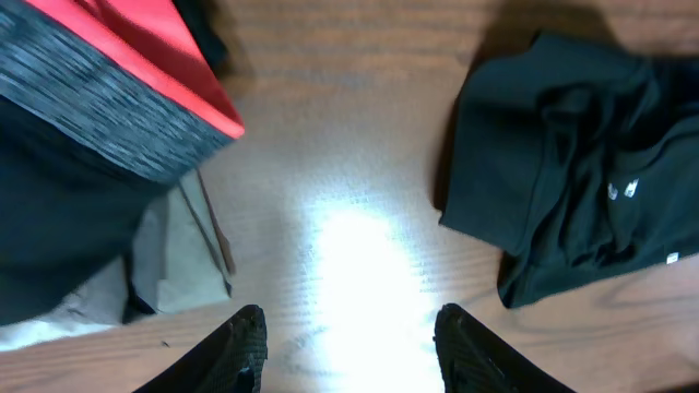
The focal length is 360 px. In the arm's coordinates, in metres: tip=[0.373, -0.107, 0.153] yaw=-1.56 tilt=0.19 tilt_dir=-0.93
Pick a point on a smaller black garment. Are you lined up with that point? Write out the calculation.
Smaller black garment: pixel (573, 181)
Where the gripper would land: (314, 166)
Offset right in the picture ≈ 0.175 m
Offset up in the picture ≈ -0.008 m
Picture right, in the arm's axes = (cos(yaw), sin(yaw)) = (cos(-1.56), sin(-1.56)) = (0.011, -1.000)
Picture up, in the arm's axes = (-sin(yaw), cos(yaw)) = (1.000, 0.011)
Move = offset right × picture right + offset up × picture up = 0.175 × (0.011, -1.000) + (-0.008) × (1.000, 0.011) = (-0.006, -0.175) m
New position = tip + move = (0.373, -0.107) + (-0.006, -0.175) = (0.367, -0.282) m
Length of the move = √((-0.006)² + (-0.175)²) = 0.175 m
Lined up (within 0.02 m)? 0.175 ≥ 0.02, so no
